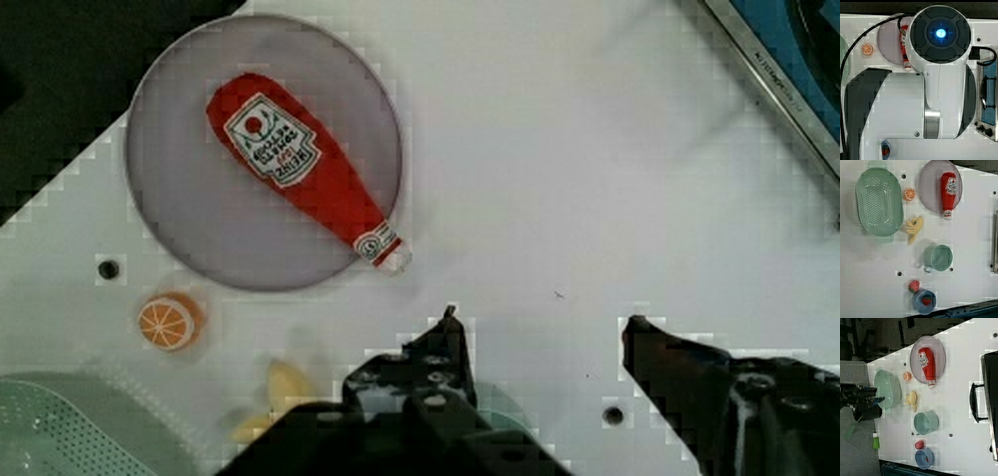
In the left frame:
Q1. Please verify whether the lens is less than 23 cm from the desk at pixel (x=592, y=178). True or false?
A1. False.

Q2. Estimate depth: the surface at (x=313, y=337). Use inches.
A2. 19.9 in.

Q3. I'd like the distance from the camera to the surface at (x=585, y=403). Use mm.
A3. 501 mm.

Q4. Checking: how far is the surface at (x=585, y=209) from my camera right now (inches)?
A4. 19.5 in.

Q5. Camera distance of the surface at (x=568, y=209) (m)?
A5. 0.496 m.

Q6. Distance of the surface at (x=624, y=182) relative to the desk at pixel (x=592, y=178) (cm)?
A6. 2.6 cm.

